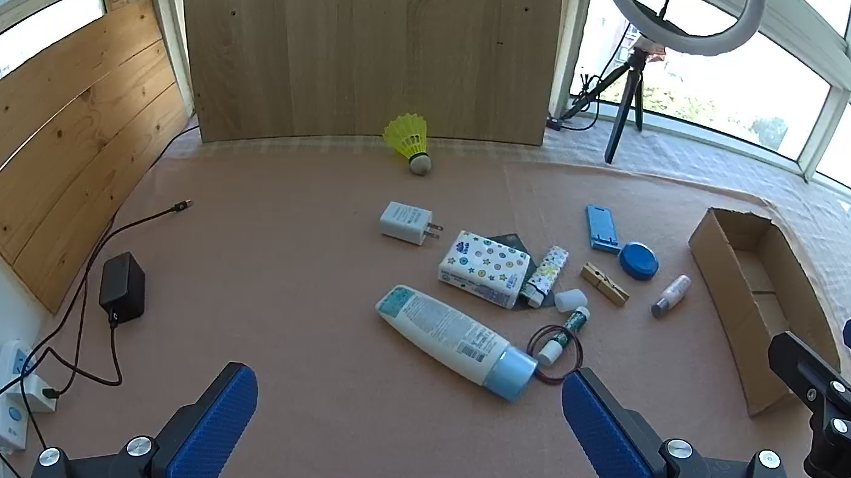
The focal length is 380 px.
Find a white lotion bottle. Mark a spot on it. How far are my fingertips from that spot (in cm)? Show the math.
Where the fingertips would meet: pixel (408, 350), depth ≈ 13.1 cm
White lotion bottle: pixel (450, 330), depth ≈ 31.4 cm
Ahead = object depth − fingertip depth = 31.4 − 13.1 = 18.3 cm
Right of the fingertips ≈ 3.5 cm
Down from the fingertips ≈ 3.1 cm
Distance = √(ahead² + right² + down²) = √(18.3² + 3.5² + 3.1²) = 18.9 cm
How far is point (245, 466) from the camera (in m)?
0.25
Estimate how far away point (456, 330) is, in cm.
31.3
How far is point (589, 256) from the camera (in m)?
0.41
